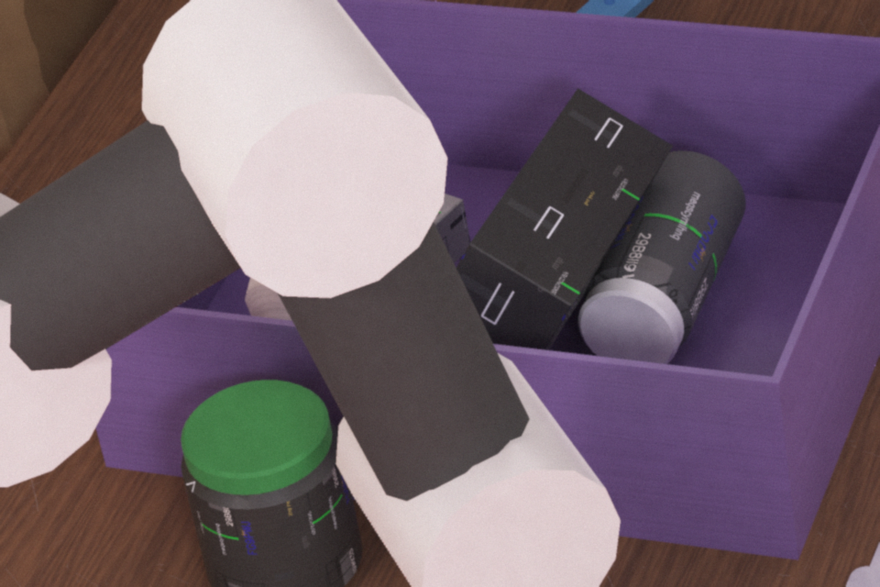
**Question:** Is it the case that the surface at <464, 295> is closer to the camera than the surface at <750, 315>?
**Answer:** Yes.

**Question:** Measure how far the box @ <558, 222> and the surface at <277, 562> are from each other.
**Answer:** 0.8 feet.

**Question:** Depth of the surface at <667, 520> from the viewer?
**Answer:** 6.2 feet.

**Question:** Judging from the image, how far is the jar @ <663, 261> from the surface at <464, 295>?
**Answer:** 1.3 feet.

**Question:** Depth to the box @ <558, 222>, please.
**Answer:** 6.3 feet.

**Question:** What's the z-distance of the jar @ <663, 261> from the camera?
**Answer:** 6.5 feet.

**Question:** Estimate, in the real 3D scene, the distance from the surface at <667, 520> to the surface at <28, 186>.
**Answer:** 1.8 feet.

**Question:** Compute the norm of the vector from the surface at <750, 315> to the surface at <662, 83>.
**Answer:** 0.5 feet.

